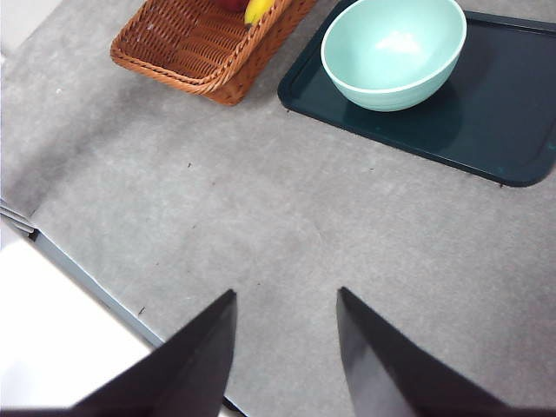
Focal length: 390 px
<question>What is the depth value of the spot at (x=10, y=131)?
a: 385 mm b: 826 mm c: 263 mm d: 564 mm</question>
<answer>d</answer>
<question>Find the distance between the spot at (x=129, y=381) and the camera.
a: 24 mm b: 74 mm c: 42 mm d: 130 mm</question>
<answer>b</answer>
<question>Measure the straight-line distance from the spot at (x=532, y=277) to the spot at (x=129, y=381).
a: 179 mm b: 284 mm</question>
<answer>b</answer>
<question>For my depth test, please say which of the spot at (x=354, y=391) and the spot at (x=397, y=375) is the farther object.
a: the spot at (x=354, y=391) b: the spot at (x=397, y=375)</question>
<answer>a</answer>
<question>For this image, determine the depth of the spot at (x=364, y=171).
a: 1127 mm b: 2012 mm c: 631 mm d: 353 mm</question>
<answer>d</answer>
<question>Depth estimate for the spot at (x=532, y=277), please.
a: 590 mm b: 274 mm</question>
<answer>b</answer>
